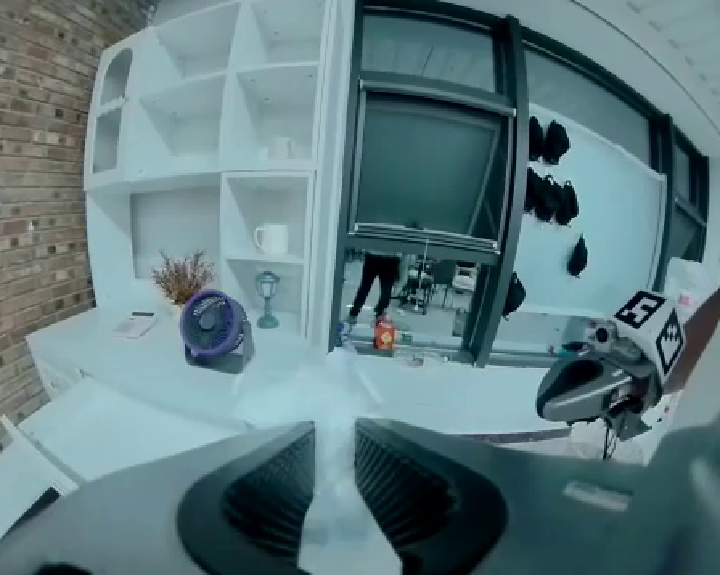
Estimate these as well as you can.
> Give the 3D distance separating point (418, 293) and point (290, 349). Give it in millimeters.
Best guess: 961 mm.
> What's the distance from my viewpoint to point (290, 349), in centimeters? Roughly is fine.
It's roughly 66 cm from the lens.
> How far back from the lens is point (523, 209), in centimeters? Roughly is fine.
The camera is 121 cm from point (523, 209).
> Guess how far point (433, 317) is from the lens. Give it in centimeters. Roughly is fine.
That's 150 cm.
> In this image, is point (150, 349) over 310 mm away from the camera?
Yep.
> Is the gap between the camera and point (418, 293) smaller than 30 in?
Nope.
